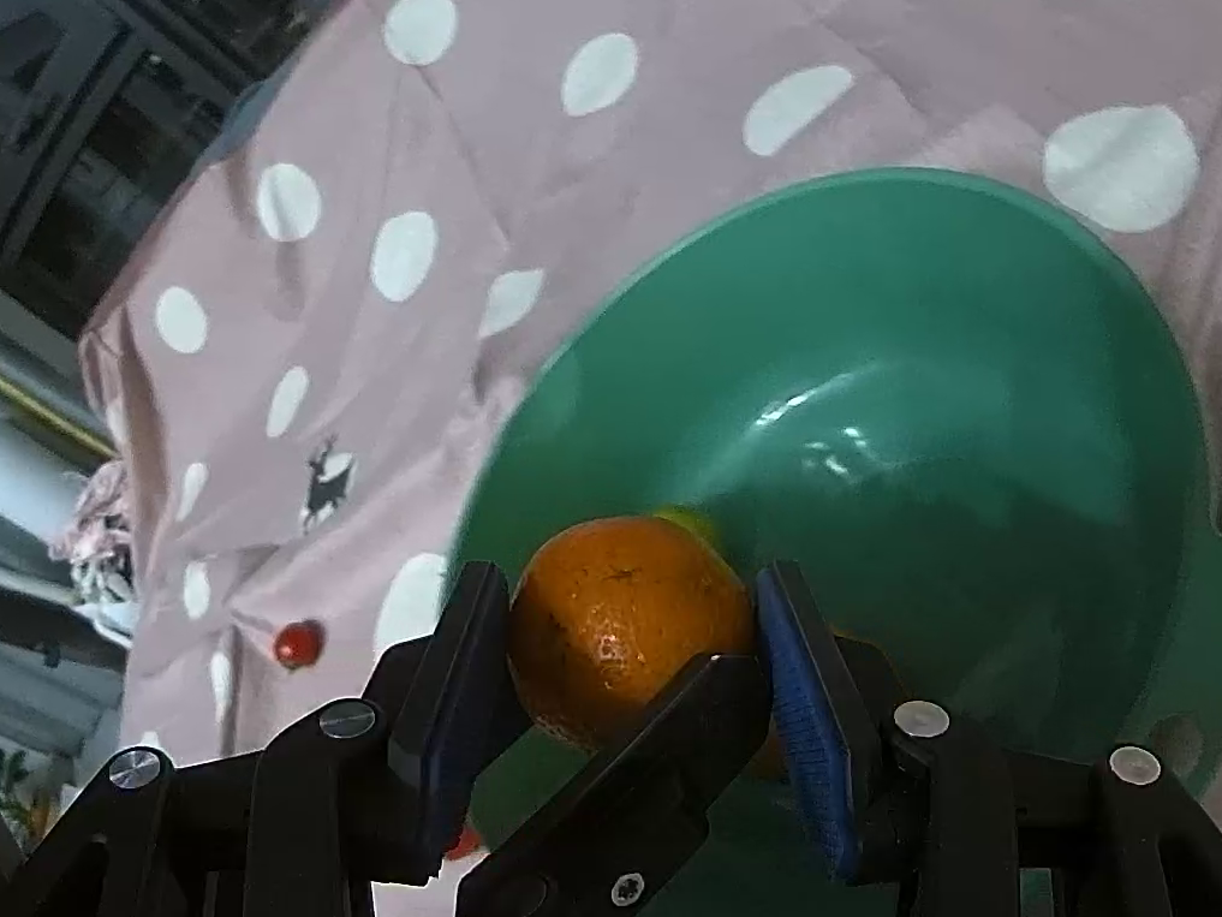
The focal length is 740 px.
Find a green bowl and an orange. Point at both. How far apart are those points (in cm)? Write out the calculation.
Green bowl: pixel (905, 381), depth ~ 22.8 cm
Orange: pixel (618, 603), depth ~ 10.6 cm
Gap in the image plane ~ 9.6 cm
Depth gap = 22.8 - 10.6 = 12.2 cm
Distance = sqrt(gap in the image plane**2 + depth gap**2) = sqrt(9.6**2 + 12.2**2) = 15.5 cm
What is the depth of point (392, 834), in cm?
6.3
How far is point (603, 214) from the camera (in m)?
0.422
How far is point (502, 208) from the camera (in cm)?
49.7
